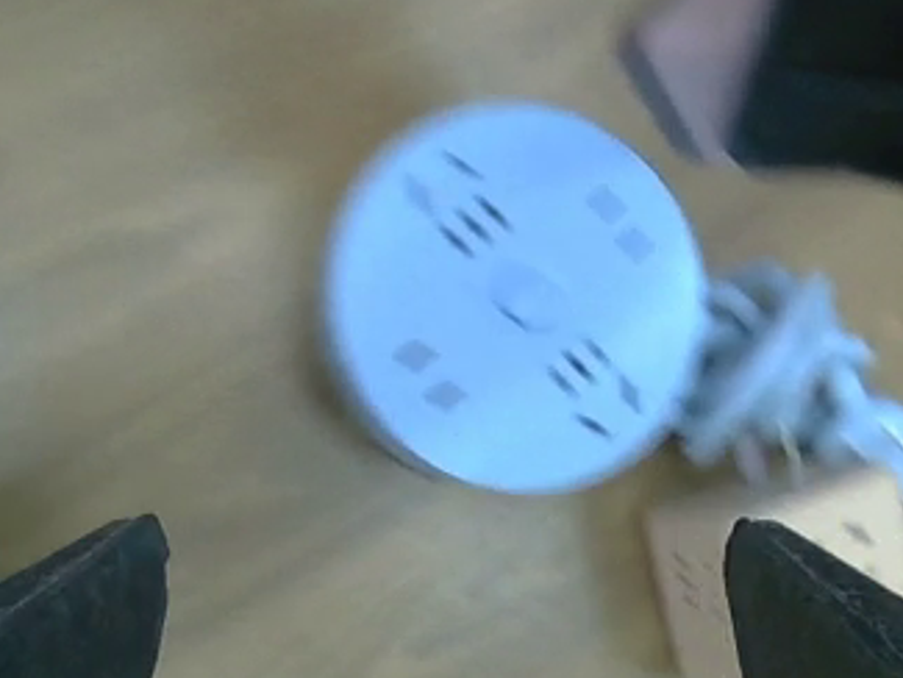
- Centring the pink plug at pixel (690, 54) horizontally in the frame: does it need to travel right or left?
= left
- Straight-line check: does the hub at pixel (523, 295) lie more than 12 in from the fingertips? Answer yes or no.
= no
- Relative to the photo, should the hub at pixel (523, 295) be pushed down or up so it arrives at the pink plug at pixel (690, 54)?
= up
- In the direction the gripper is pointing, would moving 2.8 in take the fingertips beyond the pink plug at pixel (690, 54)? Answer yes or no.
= no
